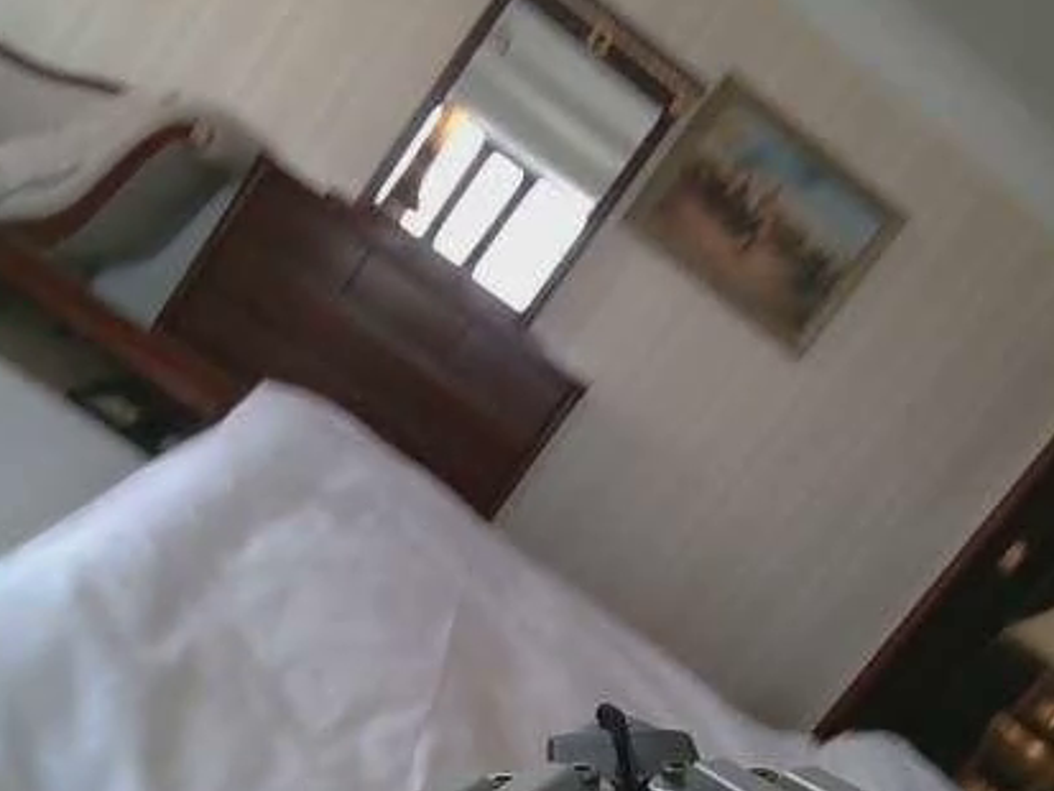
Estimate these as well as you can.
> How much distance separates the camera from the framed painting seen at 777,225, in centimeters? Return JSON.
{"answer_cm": 347.3}
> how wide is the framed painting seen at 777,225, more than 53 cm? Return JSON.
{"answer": true}
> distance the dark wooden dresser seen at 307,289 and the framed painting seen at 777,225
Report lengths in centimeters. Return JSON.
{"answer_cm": 161.5}
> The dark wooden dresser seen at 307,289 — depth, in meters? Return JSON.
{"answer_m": 2.956}
